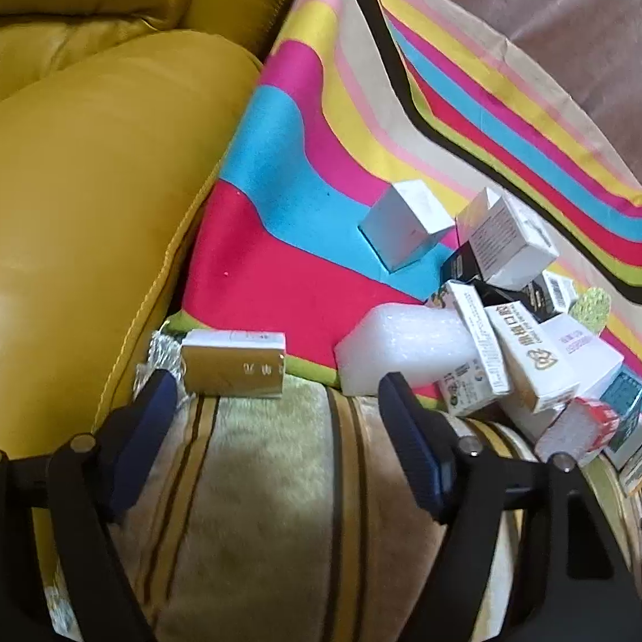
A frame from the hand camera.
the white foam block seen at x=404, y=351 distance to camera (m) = 0.129
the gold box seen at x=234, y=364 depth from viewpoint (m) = 0.131
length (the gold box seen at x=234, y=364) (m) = 0.040
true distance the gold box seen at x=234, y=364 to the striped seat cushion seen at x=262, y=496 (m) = 0.051
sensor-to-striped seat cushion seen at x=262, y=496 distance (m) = 0.107
